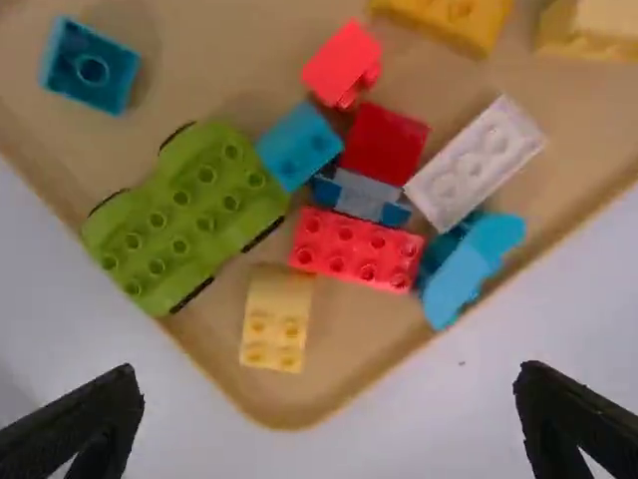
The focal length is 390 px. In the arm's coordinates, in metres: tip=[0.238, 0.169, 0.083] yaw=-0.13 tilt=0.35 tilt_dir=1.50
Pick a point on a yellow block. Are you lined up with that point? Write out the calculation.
Yellow block: pixel (276, 324)
Going straight down, the gripper lands at: (333, 285)
Offset right in the picture ≈ -0.028 m
Offset up in the picture ≈ -0.017 m
Picture right, in the arm's axes = (cos(yaw), sin(yaw)) = (cos(-0.13), sin(-0.13)) = (0.992, -0.130)
Picture up, in the arm's axes = (-sin(yaw), cos(yaw)) = (0.130, 0.992)
Move = offset right × picture right + offset up × picture up = -0.028 × (0.992, -0.130) + (-0.017) × (0.130, 0.992) = (-0.030, -0.013) m
New position = tip + move = (0.238, 0.169) + (-0.030, -0.013) = (0.208, 0.156) m
Length of the move = √((-0.030)² + (-0.013)²) = 0.033 m
Lined up (within 0.02 m)? 0.033 ≥ 0.02, so no
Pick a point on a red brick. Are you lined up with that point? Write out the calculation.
Red brick: pixel (356, 251)
Going straight down, the gripper lands at: (333, 285)
Offset right in the picture ≈ 0.013 m
Offset up in the picture ≈ 0.020 m
Picture right, in the arm's axes = (cos(yaw), sin(yaw)) = (cos(-0.13), sin(-0.13)) = (0.992, -0.130)
Picture up, in the arm's axes = (-sin(yaw), cos(yaw)) = (0.130, 0.992)
Move = offset right × picture right + offset up × picture up = 0.013 × (0.992, -0.130) + 0.020 × (0.130, 0.992) = (0.015, 0.018) m
New position = tip + move = (0.238, 0.169) + (0.015, 0.018) = (0.253, 0.187) m
Length of the move = √(0.015² + 0.018²) = 0.023 m
Lined up (within 0.02 m)? 0.023 ≥ 0.02, so no
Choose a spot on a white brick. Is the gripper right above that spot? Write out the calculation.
White brick: pixel (476, 165)
Going straight down, the gripper lands at: (333, 285)
Offset right in the picture ≈ 0.068 m
Offset up in the picture ≈ 0.062 m
Picture right, in the arm's axes = (cos(yaw), sin(yaw)) = (cos(-0.13), sin(-0.13)) = (0.992, -0.130)
Picture up, in the arm's axes = (-sin(yaw), cos(yaw)) = (0.130, 0.992)
Move = offset right × picture right + offset up × picture up = 0.068 × (0.992, -0.130) + 0.062 × (0.130, 0.992) = (0.076, 0.053) m
New position = tip + move = (0.238, 0.169) + (0.076, 0.053) = (0.314, 0.222) m
Length of the move = √(0.076² + 0.053²) = 0.093 m
Lined up (within 0.02 m)? 0.093 ≥ 0.02, so no
